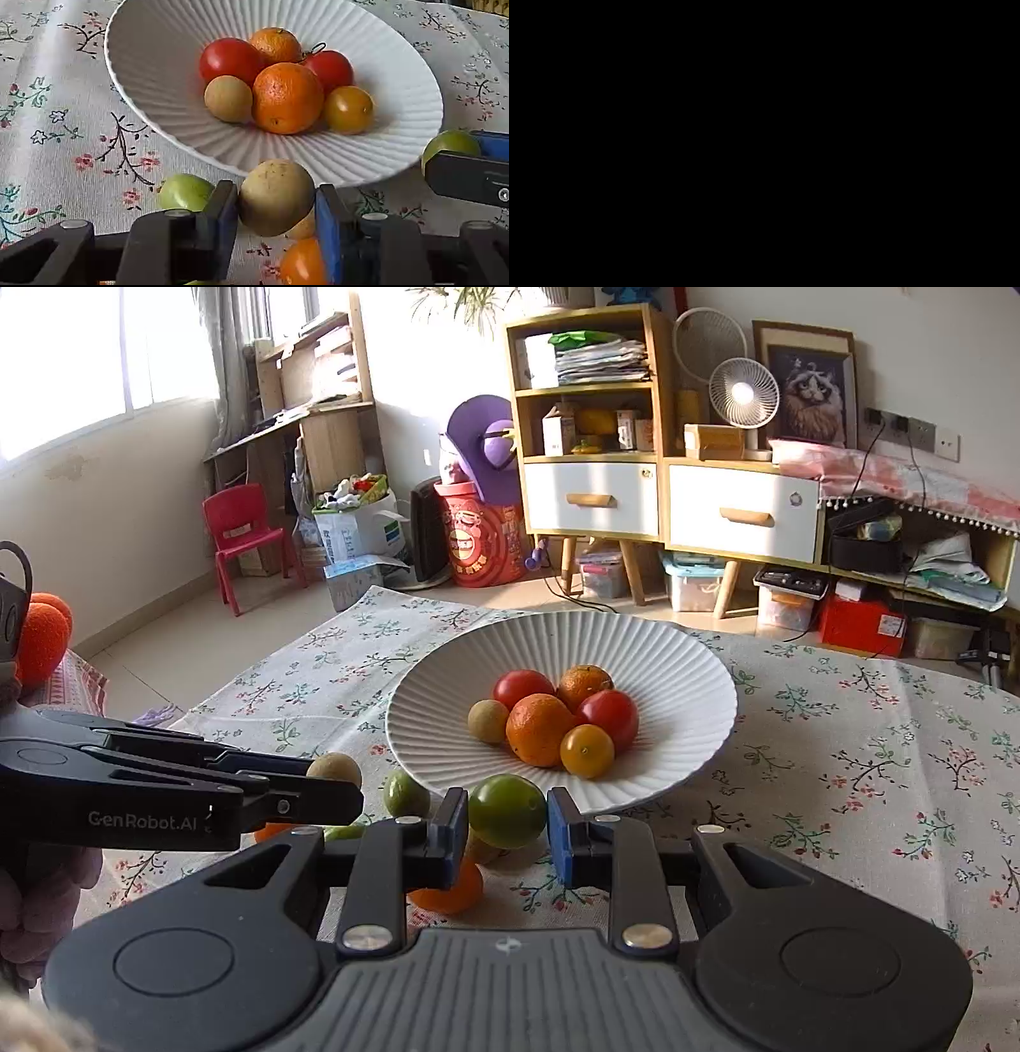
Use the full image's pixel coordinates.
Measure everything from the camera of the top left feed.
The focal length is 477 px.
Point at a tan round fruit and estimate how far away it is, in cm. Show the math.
Pixel: (276, 195)
Edges: (276, 158), (276, 236)
Span in pixels = 236 - 158 = 78 px
Actual span: about 2.5 cm
Distance from the camera = focal length * actual span / span in pixels = 477 * 2.5 / 78 = 15.3 cm
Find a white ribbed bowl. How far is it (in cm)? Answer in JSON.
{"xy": [156, 30], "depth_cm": 29.1}
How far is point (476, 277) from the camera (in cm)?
7.7
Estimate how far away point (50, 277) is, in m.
0.071
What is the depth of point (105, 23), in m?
0.328
